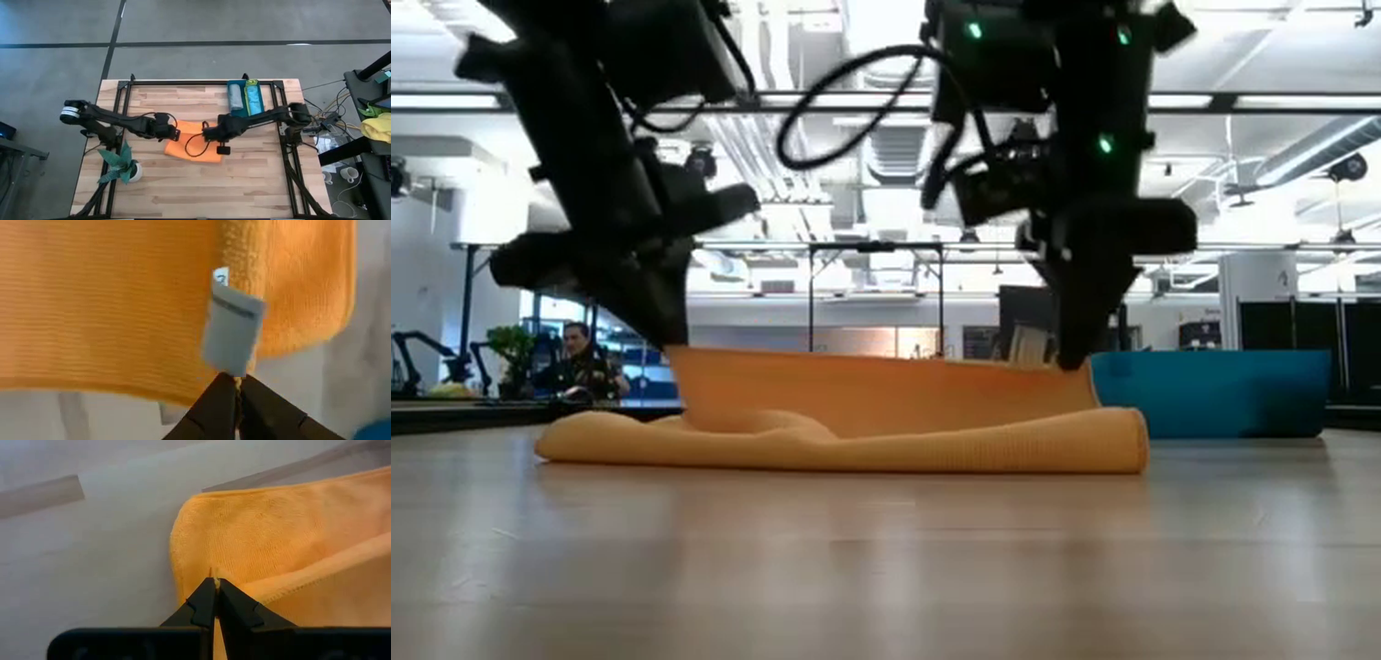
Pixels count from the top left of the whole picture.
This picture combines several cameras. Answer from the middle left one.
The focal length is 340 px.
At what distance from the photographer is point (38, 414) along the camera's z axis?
15.1 cm

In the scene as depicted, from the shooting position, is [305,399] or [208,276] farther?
[305,399]

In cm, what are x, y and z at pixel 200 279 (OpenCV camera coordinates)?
(0.2, -2.1, 14.1)

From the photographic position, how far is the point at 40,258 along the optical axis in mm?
135

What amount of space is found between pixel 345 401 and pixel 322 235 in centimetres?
9.3

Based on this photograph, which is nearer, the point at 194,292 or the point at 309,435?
the point at 309,435

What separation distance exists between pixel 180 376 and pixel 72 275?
60 mm

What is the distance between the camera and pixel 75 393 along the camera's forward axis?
153 mm

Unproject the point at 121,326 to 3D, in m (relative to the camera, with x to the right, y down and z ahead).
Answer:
(-0.031, -0.001, 0.145)

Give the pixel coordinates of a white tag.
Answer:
(232, 330)

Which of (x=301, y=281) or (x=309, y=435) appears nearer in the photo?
(x=309, y=435)

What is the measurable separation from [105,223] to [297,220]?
8.3 cm

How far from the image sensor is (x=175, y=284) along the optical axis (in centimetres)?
14.2

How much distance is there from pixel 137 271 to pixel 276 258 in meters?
0.062

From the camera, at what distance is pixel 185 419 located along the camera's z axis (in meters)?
0.073

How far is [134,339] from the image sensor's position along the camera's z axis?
14.5cm

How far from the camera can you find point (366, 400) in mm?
186

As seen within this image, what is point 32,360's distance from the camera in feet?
0.469
